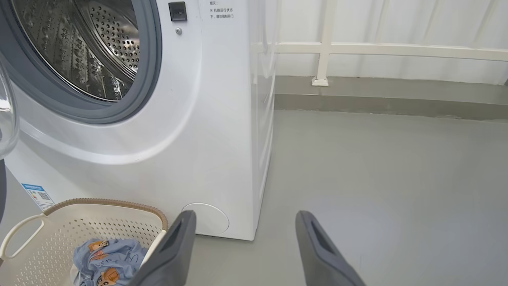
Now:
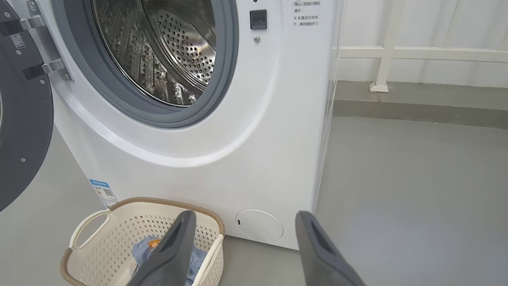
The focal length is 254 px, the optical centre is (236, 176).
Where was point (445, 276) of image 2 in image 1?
[377, 251]
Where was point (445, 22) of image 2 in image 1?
[376, 19]
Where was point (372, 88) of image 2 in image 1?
[313, 82]
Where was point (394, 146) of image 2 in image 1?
[335, 136]
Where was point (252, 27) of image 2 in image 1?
[172, 19]
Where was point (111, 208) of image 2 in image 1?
[46, 212]
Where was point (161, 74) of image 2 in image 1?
[97, 69]
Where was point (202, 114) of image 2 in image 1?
[134, 109]
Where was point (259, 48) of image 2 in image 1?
[182, 40]
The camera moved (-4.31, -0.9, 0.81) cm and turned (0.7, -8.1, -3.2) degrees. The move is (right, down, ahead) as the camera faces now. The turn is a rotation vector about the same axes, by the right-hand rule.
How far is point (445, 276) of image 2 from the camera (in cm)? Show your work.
Same point in image 1: (377, 251)
Lens distortion: too large to triangulate
Depth by eye ≈ 48.4 cm
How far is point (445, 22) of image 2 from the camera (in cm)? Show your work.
Same point in image 1: (376, 19)
Lens distortion: too large to triangulate
Depth by eye ≈ 84.5 cm
